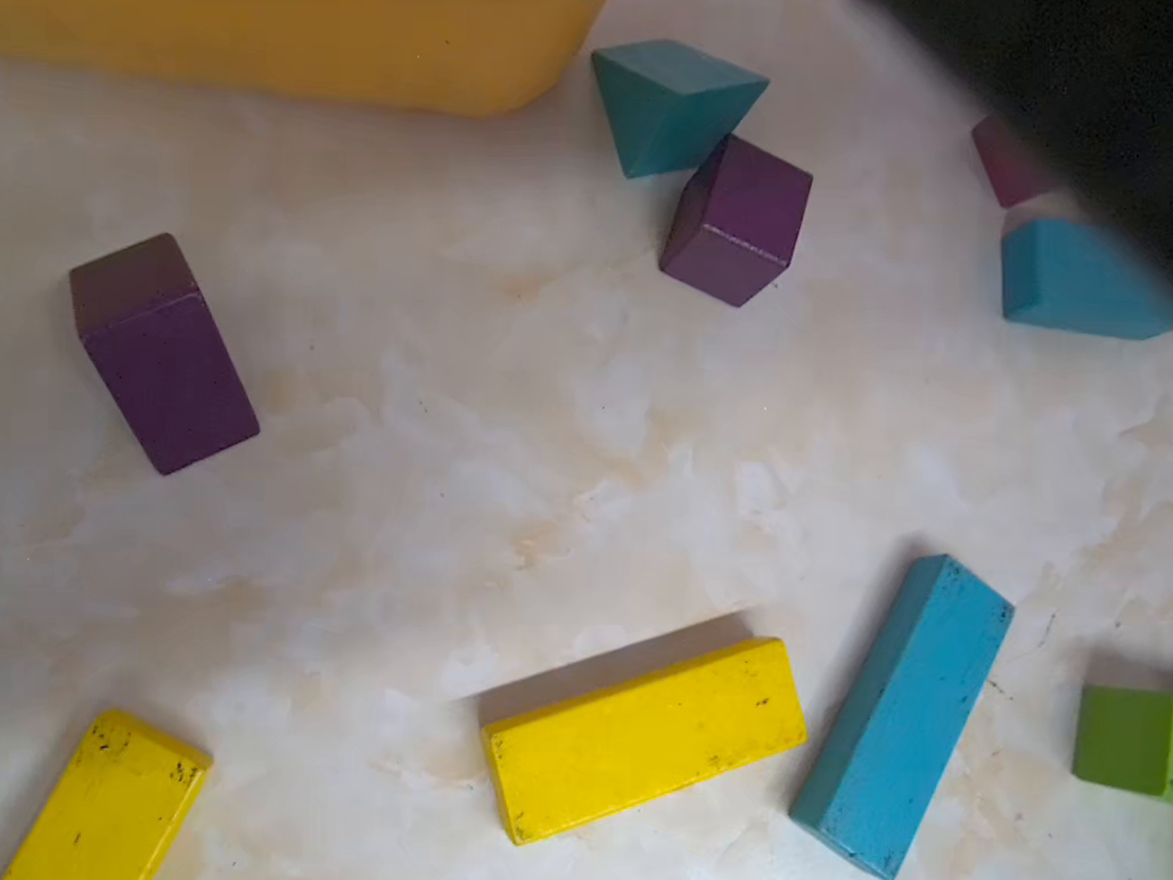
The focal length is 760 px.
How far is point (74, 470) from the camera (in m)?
0.201
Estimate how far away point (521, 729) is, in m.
0.204
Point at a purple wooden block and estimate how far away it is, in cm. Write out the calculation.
Pixel: (147, 330)
Opposite edges: (103, 380), (216, 328)
Size in pixels = √((216 − 103)² + (380 − 328)²) = 124 px
True size ≈ 2.9 cm
Distance from the camera = focal length × true size ÷ size in pixels = 760 × 2.9 ÷ 124 = 17.8 cm
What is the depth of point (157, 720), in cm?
20.0
